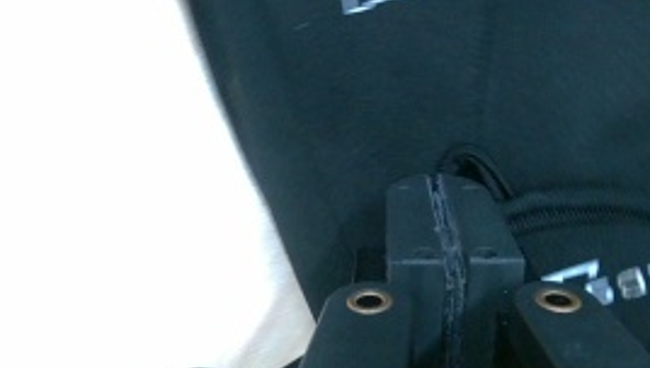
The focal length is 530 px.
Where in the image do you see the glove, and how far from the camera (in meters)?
(559, 93), 0.117 meters

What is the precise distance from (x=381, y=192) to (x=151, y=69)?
0.07 metres

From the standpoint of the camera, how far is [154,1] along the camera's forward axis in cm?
14.1

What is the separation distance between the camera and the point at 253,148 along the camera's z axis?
11.1 cm

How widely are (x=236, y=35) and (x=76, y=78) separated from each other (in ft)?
0.14

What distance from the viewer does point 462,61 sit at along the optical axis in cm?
11.8

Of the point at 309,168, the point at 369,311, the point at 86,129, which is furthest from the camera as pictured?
the point at 86,129

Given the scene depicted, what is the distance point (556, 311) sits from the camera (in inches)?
2.66

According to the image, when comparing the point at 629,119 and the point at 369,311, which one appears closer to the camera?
the point at 369,311

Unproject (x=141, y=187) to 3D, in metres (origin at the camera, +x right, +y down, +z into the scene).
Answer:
(-0.040, 0.001, 0.122)

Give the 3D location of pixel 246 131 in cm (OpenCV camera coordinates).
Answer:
(-1.6, -1.0, 11.1)

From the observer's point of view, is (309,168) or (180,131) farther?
(180,131)

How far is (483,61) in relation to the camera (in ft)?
0.39

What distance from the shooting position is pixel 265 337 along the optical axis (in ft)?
0.36

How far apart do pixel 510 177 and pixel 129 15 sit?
0.327ft

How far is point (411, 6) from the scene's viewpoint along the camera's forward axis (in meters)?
0.12

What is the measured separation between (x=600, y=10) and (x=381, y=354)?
4.46 inches

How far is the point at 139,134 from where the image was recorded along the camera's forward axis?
0.417 ft
